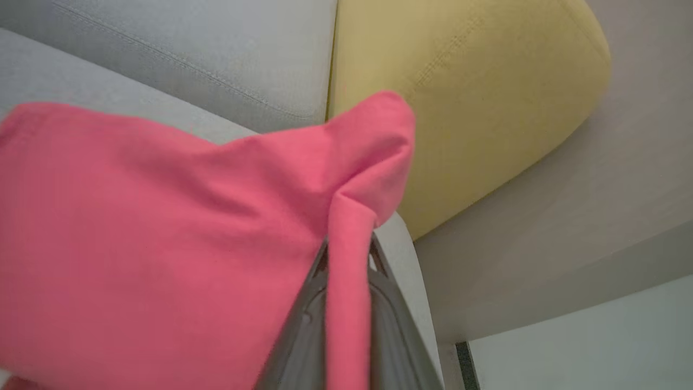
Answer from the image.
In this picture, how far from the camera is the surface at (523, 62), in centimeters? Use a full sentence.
From the lens, the surface at (523, 62) is about 33.6 cm away.

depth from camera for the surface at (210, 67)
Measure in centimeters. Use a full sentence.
The surface at (210, 67) has a depth from the camera of 37.9 cm.

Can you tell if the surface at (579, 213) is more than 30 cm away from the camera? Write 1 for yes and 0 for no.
1

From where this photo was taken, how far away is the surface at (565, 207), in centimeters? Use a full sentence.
In camera coordinates, the surface at (565, 207) has a depth of 43.8 cm.

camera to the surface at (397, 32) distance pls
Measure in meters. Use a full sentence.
Looking through the camera, the surface at (397, 32) is about 0.421 m away.

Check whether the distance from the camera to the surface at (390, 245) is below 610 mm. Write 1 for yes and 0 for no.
1

